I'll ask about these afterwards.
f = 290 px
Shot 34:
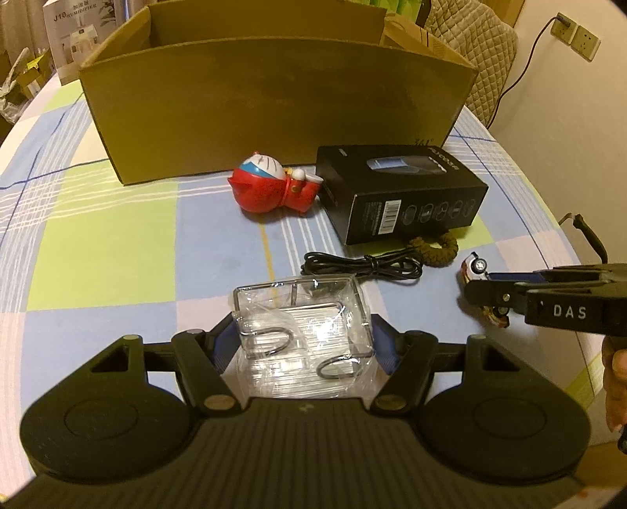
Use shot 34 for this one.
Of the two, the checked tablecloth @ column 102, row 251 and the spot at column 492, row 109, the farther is the spot at column 492, row 109.
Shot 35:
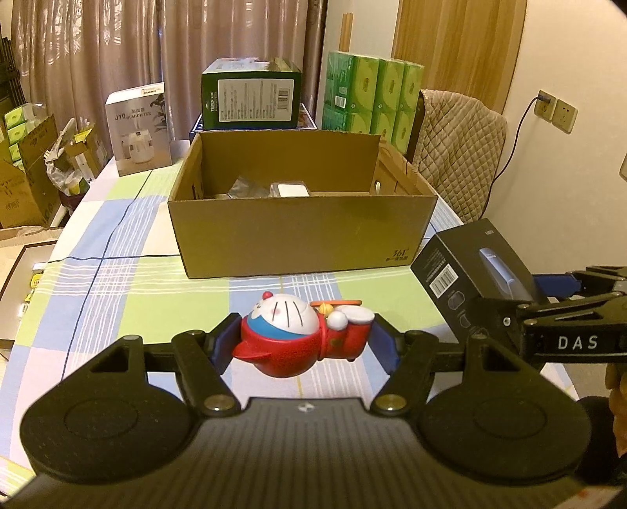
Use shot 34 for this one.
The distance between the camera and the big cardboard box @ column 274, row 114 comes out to 211 mm.
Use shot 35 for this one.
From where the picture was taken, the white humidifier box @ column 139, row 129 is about 514 mm away.
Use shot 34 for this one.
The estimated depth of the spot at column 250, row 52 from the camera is 161 mm.
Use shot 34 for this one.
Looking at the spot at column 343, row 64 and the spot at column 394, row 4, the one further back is the spot at column 394, row 4.
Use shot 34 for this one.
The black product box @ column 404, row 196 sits 188 mm from the camera.
